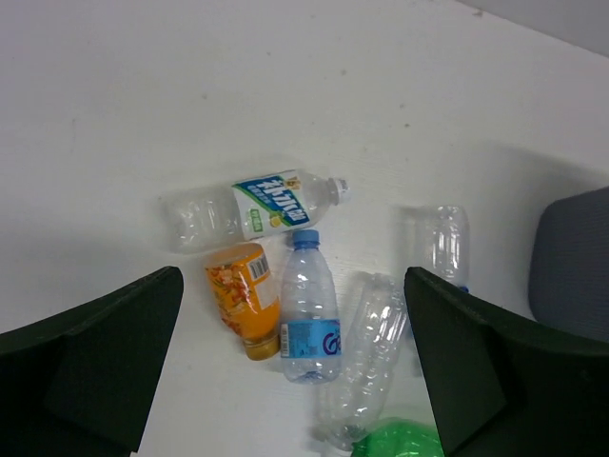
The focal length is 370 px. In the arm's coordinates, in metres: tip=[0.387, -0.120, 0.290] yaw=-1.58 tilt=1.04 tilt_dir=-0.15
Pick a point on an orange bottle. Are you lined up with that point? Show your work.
Orange bottle: at (242, 285)
Going straight down, the gripper lands at: (249, 280)
Error right in the picture: about -0.007 m
Error up in the picture: about -0.004 m
Picture right, in the arm's axes = (cos(yaw), sin(yaw)) = (cos(-1.58), sin(-1.58)) = (-0.009, -1.000)
Picture up, in the arm's axes = (-sin(yaw), cos(yaw)) = (1.000, -0.009)
Move = error right * picture right + error up * picture up = -0.007 * (-0.009, -1.000) + (-0.004) * (1.000, -0.009) = (-0.004, 0.007) m
New position = tip + move = (0.387, -0.120) + (-0.004, 0.007) = (0.383, -0.113) m
Length of the move = sqrt((-0.004)^2 + 0.007^2) = 0.008 m
Lined up (within 0.02 m)? 0.008 < 0.02, so yes
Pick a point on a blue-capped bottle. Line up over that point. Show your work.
Blue-capped bottle: at (309, 321)
Going straight down, the gripper lands at: (249, 280)
Error right in the picture: about 0.062 m
Error up in the picture: about -0.040 m
Picture right, in the arm's axes = (cos(yaw), sin(yaw)) = (cos(-1.58), sin(-1.58)) = (-0.009, -1.000)
Picture up, in the arm's axes = (-sin(yaw), cos(yaw)) = (1.000, -0.009)
Move = error right * picture right + error up * picture up = 0.062 * (-0.009, -1.000) + (-0.040) * (1.000, -0.009) = (-0.041, -0.062) m
New position = tip + move = (0.387, -0.120) + (-0.041, -0.062) = (0.346, -0.182) m
Length of the move = sqrt((-0.041)^2 + (-0.062)^2) = 0.074 m
Already lined up (within 0.02 m)? 0.074 >= 0.02, so no
